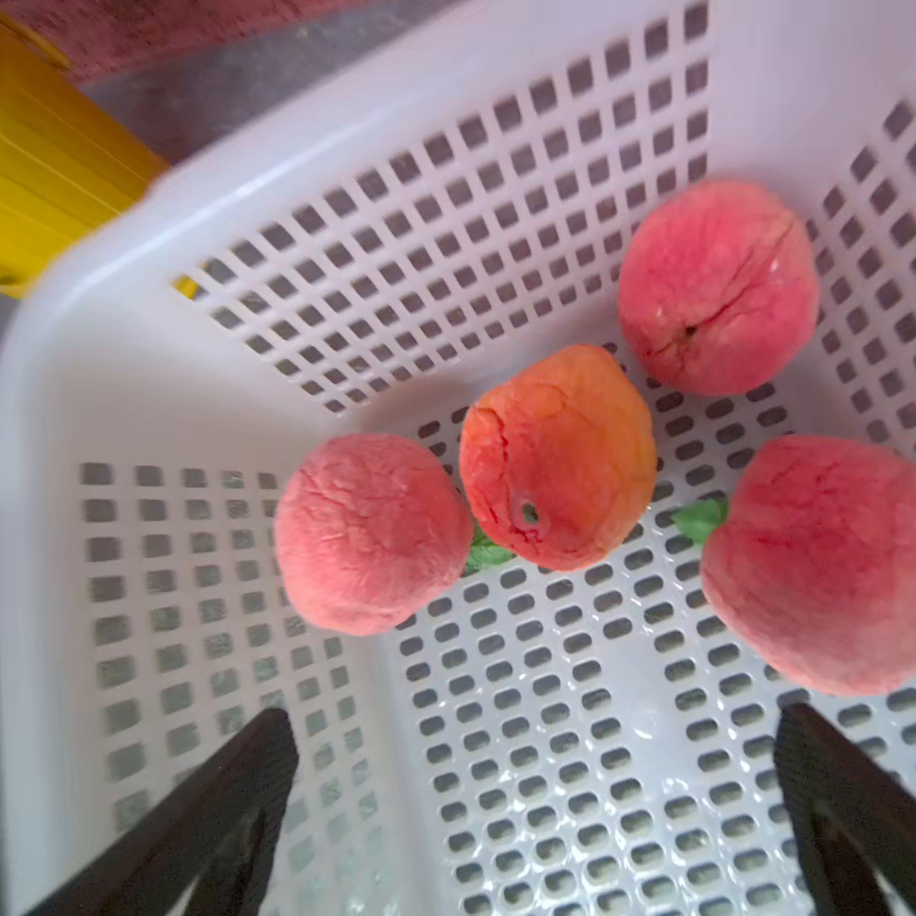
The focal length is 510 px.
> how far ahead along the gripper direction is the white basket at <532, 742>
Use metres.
About 0.064 m
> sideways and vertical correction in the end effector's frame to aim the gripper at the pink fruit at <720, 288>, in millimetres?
Right 55 mm, then up 60 mm
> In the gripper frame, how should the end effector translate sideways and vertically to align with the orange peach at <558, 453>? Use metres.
Right 0.008 m, then up 0.021 m
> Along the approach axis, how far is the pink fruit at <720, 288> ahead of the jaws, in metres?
About 0.089 m
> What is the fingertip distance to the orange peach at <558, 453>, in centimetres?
About 7.2 cm
